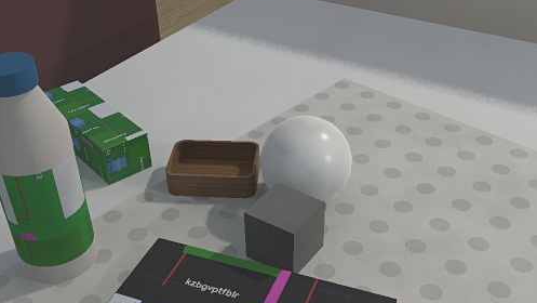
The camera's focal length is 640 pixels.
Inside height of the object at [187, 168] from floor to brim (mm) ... 17
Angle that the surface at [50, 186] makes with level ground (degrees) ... 90
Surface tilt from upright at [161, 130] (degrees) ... 90
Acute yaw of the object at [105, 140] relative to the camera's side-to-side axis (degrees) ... 50
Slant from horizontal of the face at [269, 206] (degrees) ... 0
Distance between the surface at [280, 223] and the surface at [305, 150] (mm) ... 58
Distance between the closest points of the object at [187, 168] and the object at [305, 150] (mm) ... 7
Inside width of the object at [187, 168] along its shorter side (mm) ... 45
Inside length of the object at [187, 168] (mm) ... 64
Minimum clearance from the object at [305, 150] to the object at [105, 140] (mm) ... 100
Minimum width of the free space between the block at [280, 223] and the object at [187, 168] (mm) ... 40
